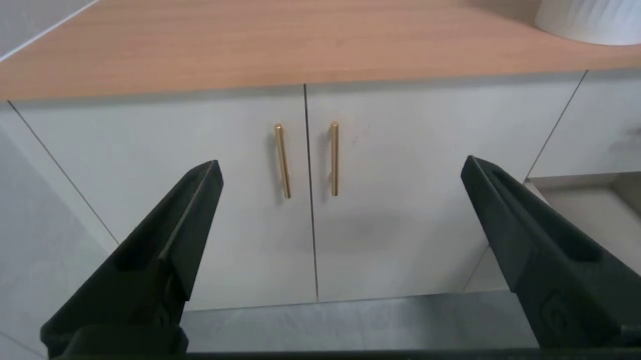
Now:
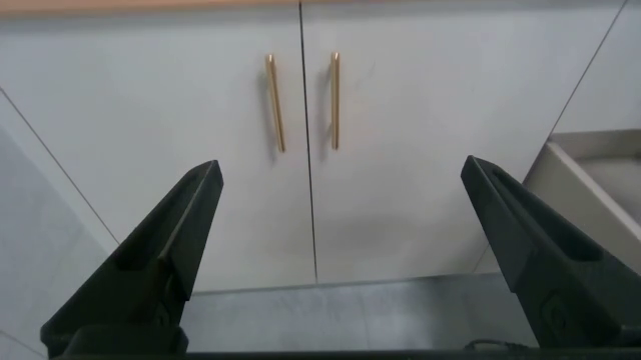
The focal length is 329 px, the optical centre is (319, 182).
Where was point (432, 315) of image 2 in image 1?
[425, 330]
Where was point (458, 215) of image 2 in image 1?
[447, 244]
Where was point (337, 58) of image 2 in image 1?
[336, 125]
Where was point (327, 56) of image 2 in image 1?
[327, 124]
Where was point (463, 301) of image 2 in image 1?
[454, 317]
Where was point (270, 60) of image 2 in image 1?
[279, 127]
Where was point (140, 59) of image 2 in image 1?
[167, 127]
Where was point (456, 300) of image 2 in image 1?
[447, 316]
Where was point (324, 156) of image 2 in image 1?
[325, 199]
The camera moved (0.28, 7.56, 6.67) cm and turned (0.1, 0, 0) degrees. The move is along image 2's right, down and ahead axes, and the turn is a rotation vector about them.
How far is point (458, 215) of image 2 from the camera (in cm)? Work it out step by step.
In image 1: (447, 244)
Lens distortion: small
With the camera's turn undone = (447, 244) rotated by (-0.1, 0, 0) degrees = (447, 245)
Disparity in y = 245 - 215 = 30 px
Pixels from centre = 245 - 182 = 63 px
Depth = (focal length * move down - pixels from centre * move ahead) / disparity = (329 * 7.56 - 63 * 6.67) / 30 = (2487.24 - 420.21) / 30 = 2067.03 / 30 = 68.9 cm
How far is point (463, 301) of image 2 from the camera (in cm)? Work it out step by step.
In image 1: (454, 317)
Lens distortion: small
With the camera's turn undone = (454, 317) rotated by (-0.1, 0, 0) degrees = (454, 318)
Disparity in y = 318 - 301 = 17 px
Pixels from centre = 318 - 182 = 136 px
Depth = (focal length * move down - pixels from centre * move ahead) / disparity = (329 * 7.56 - 136 * 6.67) / 17 = (2487.24 - 907.12) / 17 = 1580.12 / 17 = 92.9 cm
